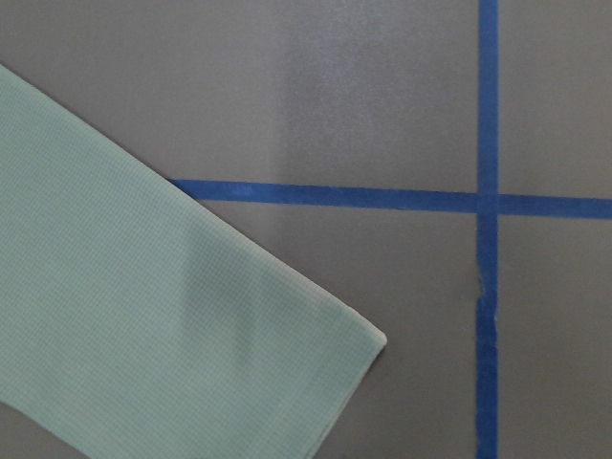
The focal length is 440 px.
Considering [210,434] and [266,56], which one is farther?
[266,56]

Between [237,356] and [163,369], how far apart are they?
37mm

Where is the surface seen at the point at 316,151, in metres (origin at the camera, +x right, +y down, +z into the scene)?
(0.005, -0.039, 0.227)

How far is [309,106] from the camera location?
0.757 ft

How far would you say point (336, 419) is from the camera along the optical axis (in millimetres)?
208

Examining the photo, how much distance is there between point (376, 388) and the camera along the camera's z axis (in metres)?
0.21

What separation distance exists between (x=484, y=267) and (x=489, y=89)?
0.299 feet

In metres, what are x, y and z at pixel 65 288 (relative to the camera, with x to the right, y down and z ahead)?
(-0.123, 0.031, 0.225)

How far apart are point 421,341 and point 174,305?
122 millimetres

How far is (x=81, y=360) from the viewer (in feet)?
0.72

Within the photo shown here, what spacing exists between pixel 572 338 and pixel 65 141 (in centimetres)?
27.3

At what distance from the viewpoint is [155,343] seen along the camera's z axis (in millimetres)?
218

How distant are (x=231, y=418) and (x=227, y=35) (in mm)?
197

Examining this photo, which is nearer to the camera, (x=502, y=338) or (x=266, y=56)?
(x=502, y=338)

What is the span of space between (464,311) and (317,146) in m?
0.11

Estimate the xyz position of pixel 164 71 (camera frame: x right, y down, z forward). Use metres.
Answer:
(-0.077, -0.085, 0.239)

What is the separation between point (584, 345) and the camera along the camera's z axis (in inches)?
8.10

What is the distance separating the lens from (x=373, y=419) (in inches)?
8.14

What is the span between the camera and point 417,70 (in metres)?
0.23

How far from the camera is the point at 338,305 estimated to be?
215mm
